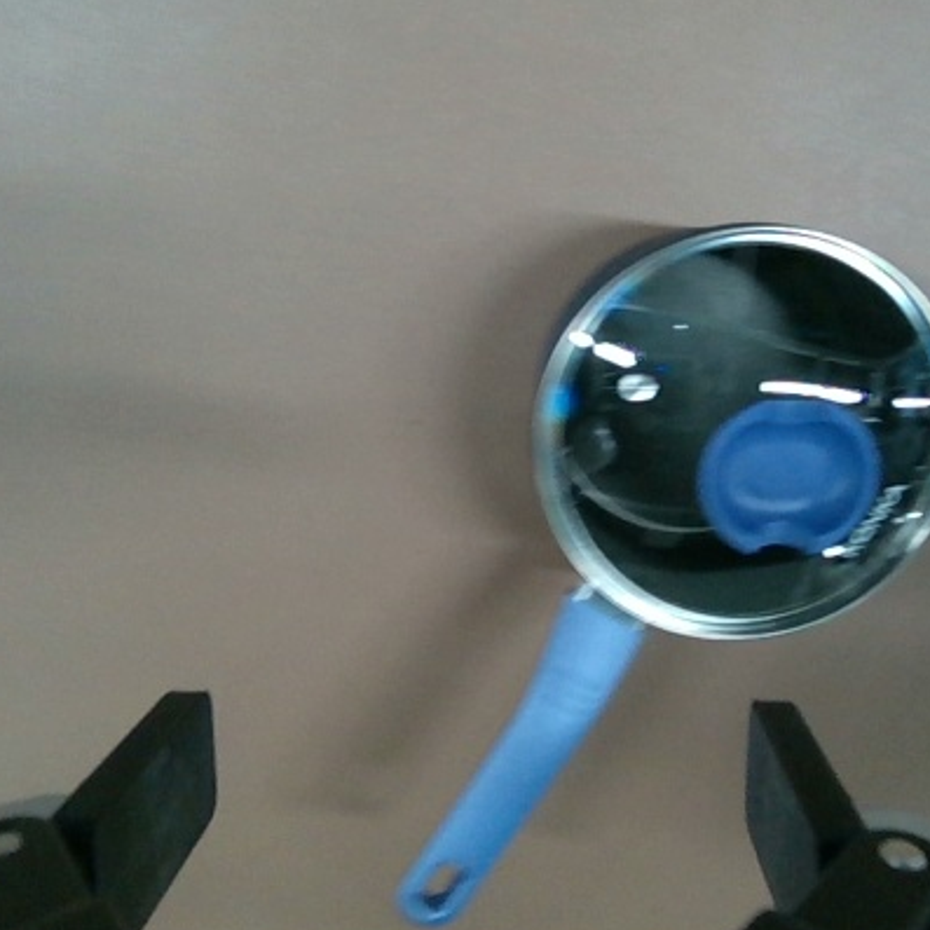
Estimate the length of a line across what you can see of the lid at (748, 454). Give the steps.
Physical size ~ 17.1 cm
Edges: (748, 226), (748, 636)
Size in pixels = 636 - 226 = 410 px
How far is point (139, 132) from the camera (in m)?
0.41
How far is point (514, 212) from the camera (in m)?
0.42
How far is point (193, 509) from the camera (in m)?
0.45
